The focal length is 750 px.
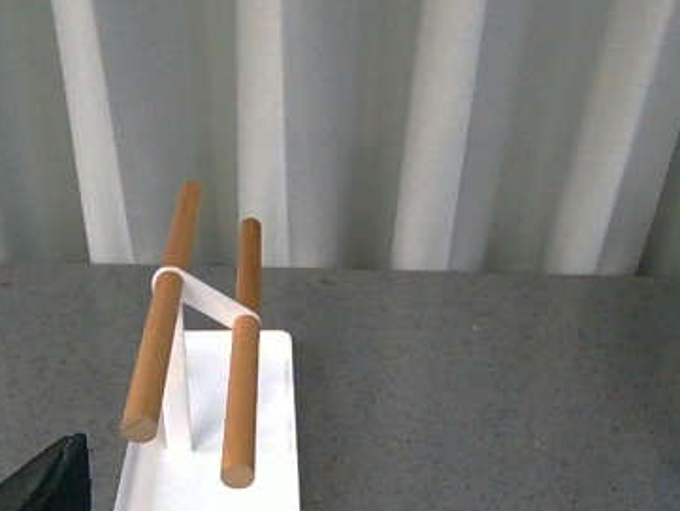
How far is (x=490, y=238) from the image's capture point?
0.742 meters

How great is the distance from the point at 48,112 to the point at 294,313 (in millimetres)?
283

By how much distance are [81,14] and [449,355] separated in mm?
383

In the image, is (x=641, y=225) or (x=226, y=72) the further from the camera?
(x=641, y=225)

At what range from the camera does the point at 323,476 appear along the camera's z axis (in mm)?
469

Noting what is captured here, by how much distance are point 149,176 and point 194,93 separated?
82 mm

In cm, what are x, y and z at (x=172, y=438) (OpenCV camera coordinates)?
(-10.8, 11.8, 47.5)

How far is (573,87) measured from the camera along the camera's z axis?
0.678 metres

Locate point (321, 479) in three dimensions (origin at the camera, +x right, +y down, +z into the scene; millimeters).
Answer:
(-12, 141, 465)

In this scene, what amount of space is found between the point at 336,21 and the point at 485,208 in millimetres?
218

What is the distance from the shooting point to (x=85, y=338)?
589 mm

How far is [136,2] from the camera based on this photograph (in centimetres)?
59.3

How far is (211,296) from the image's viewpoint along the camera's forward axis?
1.381ft

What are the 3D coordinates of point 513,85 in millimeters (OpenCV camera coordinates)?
(146, -142, 648)

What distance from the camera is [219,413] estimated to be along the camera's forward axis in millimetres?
514

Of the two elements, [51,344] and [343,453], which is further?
[51,344]

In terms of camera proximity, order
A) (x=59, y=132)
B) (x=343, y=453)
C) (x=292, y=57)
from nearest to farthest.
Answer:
1. (x=343, y=453)
2. (x=292, y=57)
3. (x=59, y=132)

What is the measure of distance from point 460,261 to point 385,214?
8.5 cm

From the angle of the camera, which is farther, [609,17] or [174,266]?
[609,17]

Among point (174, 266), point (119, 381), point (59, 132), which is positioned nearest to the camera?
point (174, 266)

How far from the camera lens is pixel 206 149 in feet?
2.264

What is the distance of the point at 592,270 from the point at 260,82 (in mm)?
362

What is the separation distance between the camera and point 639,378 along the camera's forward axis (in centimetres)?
58.3
